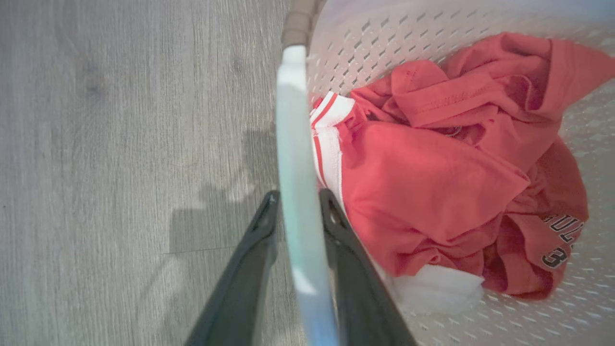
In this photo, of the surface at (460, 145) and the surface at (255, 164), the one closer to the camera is the surface at (460, 145).
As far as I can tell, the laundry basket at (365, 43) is 14.0cm from the camera.
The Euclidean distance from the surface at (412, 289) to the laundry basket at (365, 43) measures 18.1cm.
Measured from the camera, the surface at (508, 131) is 18.2cm away.
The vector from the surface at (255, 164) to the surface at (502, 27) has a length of 22.7cm.
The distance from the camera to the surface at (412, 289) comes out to 18.1cm.
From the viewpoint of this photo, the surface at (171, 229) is 21.7cm away.
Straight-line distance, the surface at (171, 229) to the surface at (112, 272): 6.6cm.
